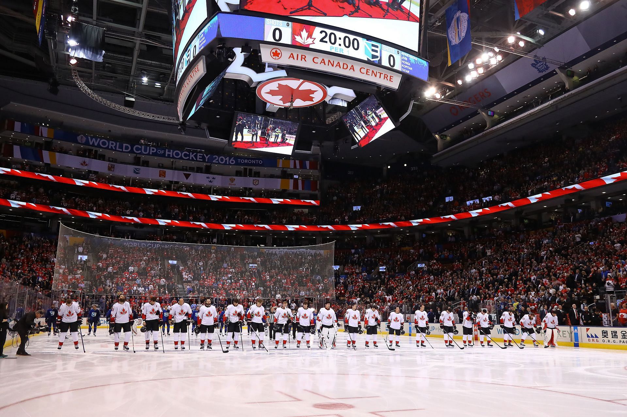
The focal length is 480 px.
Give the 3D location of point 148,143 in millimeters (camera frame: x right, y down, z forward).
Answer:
(-15968, -6267, 46812)

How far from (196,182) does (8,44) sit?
2093cm

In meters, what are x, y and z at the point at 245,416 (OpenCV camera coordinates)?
(-0.83, 2.54, 5.90)

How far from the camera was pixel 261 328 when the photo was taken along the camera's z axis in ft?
61.8

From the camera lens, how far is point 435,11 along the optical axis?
25.2 m

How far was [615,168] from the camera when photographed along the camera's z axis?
92.7ft

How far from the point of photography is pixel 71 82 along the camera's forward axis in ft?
121

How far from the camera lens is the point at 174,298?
2409 centimetres

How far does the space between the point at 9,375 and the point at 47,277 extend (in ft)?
93.7

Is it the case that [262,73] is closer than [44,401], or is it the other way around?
[44,401]

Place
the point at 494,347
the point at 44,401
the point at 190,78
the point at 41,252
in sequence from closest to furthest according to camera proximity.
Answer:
the point at 44,401, the point at 190,78, the point at 494,347, the point at 41,252

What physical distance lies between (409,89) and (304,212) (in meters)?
38.2

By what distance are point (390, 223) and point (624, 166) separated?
20463mm

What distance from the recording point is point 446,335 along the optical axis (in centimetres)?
2272

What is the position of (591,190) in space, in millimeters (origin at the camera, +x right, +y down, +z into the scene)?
(18111, -1147, 31422)

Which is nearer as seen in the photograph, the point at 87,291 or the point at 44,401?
the point at 44,401

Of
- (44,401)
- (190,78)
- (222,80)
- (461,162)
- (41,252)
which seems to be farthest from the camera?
(461,162)

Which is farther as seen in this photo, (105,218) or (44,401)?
(105,218)

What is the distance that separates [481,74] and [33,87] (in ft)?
110

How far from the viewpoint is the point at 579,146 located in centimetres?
3428

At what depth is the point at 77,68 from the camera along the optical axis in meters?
32.7

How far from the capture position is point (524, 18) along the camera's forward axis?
22969mm

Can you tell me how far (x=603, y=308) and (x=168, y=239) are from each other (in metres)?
37.3
